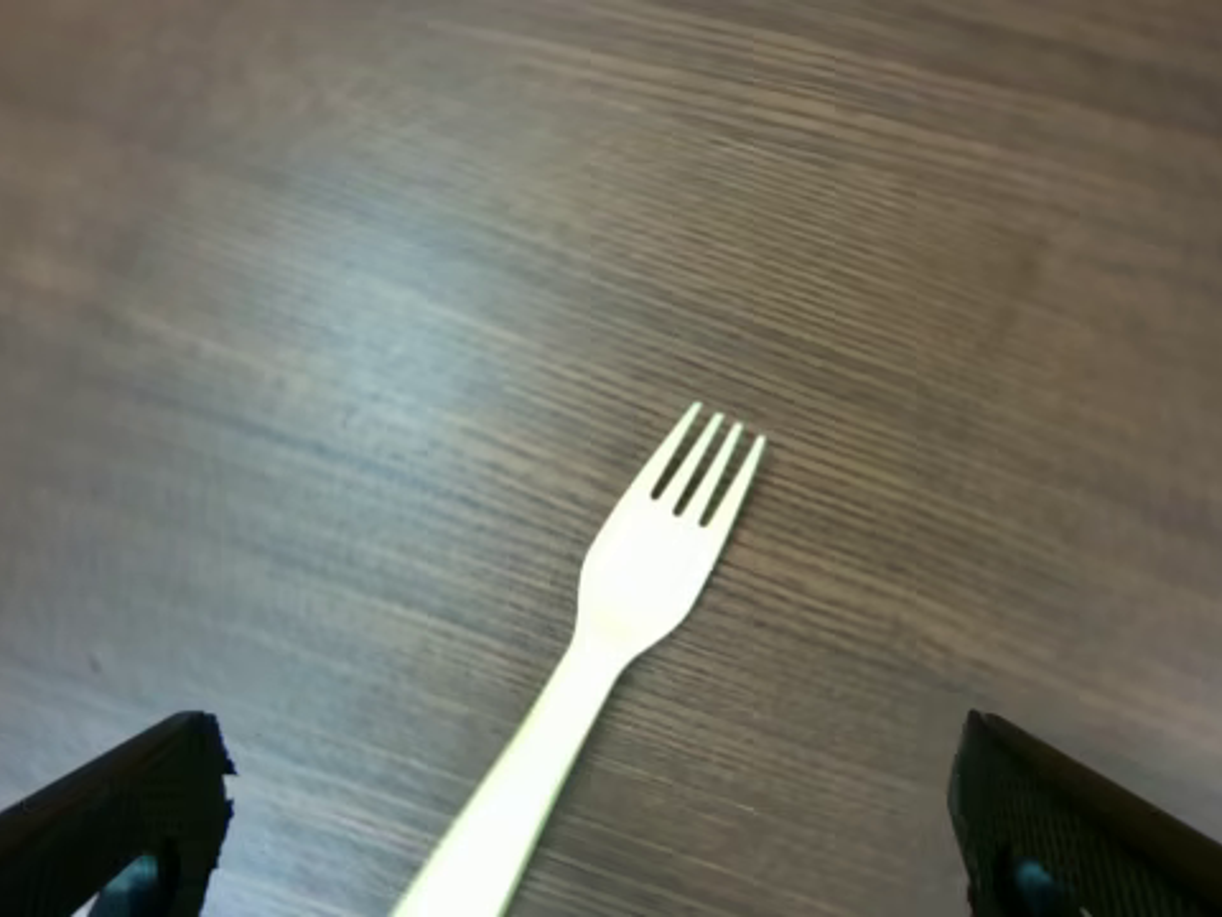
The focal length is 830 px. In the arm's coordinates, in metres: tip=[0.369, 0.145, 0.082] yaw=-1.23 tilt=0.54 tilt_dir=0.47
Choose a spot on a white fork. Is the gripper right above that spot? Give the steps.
White fork: at (655, 548)
Spot straight below the gripper: (618, 644)
Offset right in the image ≈ 0.008 m
Offset up in the image ≈ 0.022 m
Image right, in the arm's axes = (cos(yaw), sin(yaw)) = (cos(-1.23), sin(-1.23)) = (0.334, -0.942)
Image up, in the arm's axes = (-sin(yaw), cos(yaw)) = (0.942, 0.334)
Move = offset right × image right + offset up × image up = 0.008 × (0.334, -0.942) + 0.022 × (0.942, 0.334) = (0.023, 0.000) m
New position = tip + move = (0.369, 0.145) + (0.023, 0.000) = (0.392, 0.145) m
Length of the move = √(0.023² + 0.000²) = 0.023 m
Lined up (within 0.02 m)? 0.023 ≥ 0.02, so no
